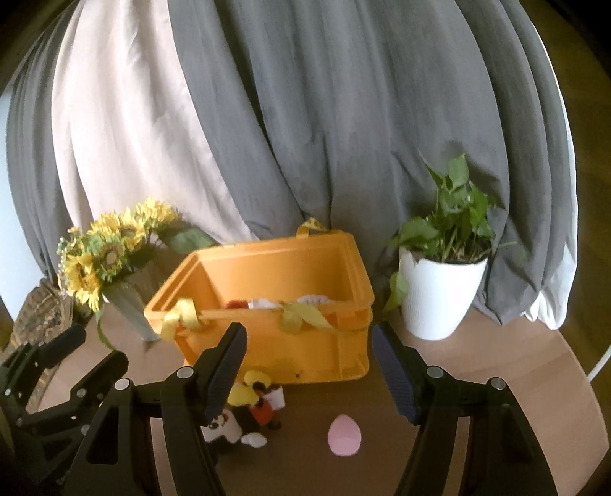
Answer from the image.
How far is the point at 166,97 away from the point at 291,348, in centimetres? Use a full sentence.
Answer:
The segment joining the point at 166,97 and the point at 291,348 has a length of 50.9 cm.
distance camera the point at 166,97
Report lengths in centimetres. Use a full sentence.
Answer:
From the viewpoint of this photo, the point at 166,97 is 31.7 cm away.
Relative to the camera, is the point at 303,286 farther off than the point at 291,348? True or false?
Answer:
true
